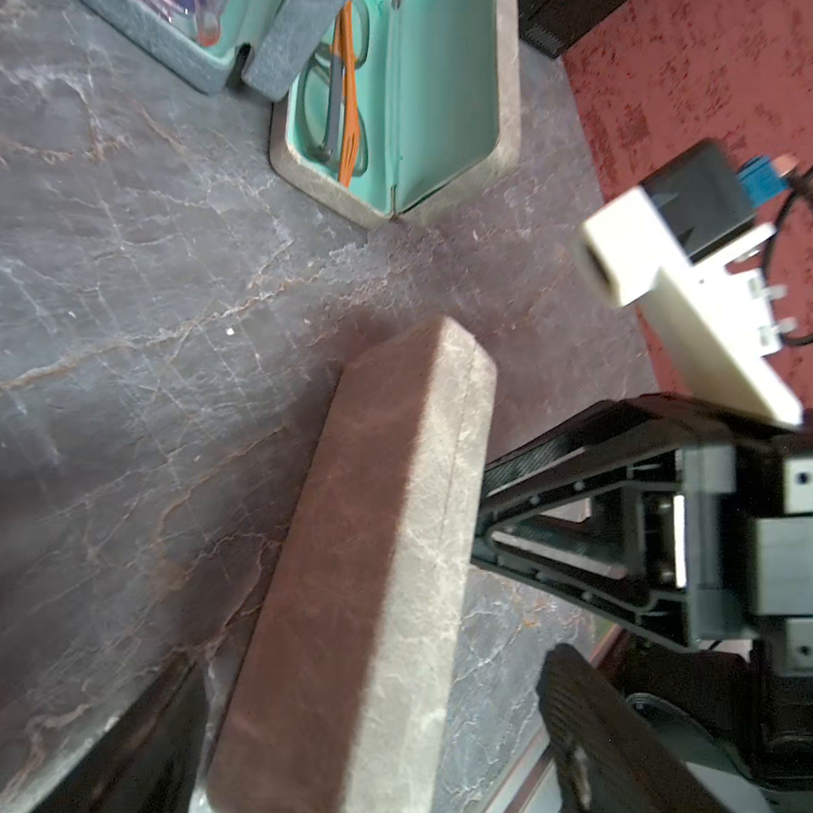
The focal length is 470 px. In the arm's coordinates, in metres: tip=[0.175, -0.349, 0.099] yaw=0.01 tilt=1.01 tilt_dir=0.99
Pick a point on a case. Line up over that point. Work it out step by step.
Case: pixel (434, 40)
Spot straight below the gripper: (202, 630)
Offset right in the image ≈ 0.075 m
Offset up in the image ≈ 0.267 m
Image right, in the arm's axes = (cos(yaw), sin(yaw)) = (cos(0.01), sin(0.01)) = (1.000, 0.010)
Image up, in the arm's axes = (-sin(yaw), cos(yaw)) = (-0.010, 1.000)
Move = offset right · image right + offset up · image up = 0.075 · (1.000, 0.010) + 0.267 · (-0.010, 1.000) = (0.072, 0.268) m
New position = tip + move = (0.175, -0.349) + (0.072, 0.268) = (0.247, -0.081) m
Length of the move = √(0.072² + 0.268²) = 0.278 m
Lined up already (within 0.02 m)? 0.278 ≥ 0.02, so no
